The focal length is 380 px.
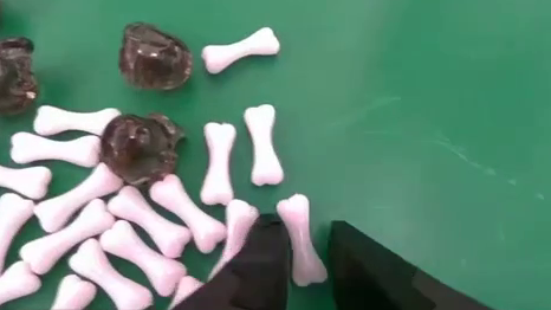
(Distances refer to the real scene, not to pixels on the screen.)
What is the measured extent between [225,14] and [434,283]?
108mm

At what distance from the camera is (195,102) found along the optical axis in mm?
123

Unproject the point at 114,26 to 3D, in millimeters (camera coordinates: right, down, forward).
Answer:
(-54, -43, 130)

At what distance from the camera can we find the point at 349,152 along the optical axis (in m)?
0.122

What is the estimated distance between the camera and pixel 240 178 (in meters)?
0.116

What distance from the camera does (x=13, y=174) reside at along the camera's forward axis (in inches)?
4.26

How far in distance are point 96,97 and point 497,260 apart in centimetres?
13.4

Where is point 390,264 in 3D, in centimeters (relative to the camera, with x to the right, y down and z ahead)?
(2.3, 2.2, 7.5)

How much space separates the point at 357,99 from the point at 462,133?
0.036m

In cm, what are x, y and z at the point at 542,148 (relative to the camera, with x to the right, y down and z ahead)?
(8.8, -0.2, 12.7)

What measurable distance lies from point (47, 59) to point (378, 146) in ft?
0.363

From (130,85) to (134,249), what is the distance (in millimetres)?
52

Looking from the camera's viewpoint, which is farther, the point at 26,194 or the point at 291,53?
the point at 291,53

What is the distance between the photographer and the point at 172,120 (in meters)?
0.121

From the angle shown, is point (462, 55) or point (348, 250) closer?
point (348, 250)

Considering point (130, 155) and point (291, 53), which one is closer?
point (130, 155)

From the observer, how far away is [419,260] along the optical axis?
113 mm

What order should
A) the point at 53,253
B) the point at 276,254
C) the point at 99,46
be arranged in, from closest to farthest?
1. the point at 276,254
2. the point at 53,253
3. the point at 99,46

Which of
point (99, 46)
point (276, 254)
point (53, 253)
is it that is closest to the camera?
point (276, 254)

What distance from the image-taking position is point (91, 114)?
0.117 meters

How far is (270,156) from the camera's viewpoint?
0.117 metres

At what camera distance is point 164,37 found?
0.384 feet

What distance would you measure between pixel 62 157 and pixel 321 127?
7.9cm
